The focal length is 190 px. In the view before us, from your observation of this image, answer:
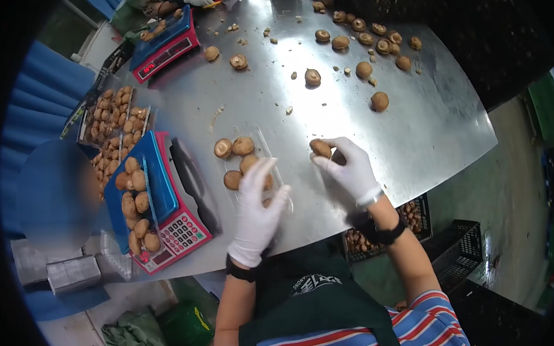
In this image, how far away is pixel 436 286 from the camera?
0.207 meters

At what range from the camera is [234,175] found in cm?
39.8

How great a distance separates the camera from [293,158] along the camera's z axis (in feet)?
1.399

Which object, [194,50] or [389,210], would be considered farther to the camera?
[194,50]

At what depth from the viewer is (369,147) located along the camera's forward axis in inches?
15.84

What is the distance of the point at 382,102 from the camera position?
380 millimetres

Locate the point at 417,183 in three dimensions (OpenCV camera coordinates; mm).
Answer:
(339, 23, 367)

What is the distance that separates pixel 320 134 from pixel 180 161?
1.206 feet

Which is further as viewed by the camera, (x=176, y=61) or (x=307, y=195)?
(x=176, y=61)

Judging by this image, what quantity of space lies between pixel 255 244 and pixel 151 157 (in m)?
0.315

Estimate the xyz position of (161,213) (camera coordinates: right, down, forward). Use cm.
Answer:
(-25.4, 8.5, 35.2)

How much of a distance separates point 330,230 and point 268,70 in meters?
0.444

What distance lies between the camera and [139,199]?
0.324m

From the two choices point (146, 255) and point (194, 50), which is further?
point (194, 50)

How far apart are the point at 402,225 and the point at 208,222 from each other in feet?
1.383

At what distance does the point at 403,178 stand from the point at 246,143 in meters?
0.379

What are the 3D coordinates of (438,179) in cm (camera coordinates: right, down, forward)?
(41.5, 1.2, 35.7)

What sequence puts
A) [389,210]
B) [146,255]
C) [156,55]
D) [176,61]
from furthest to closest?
[176,61] > [156,55] > [146,255] > [389,210]

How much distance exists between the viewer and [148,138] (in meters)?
0.380

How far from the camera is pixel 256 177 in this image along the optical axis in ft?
0.941

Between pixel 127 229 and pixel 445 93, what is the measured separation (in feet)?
3.171

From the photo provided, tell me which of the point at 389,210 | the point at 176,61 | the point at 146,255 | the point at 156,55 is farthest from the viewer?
the point at 176,61

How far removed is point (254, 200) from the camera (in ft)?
0.884
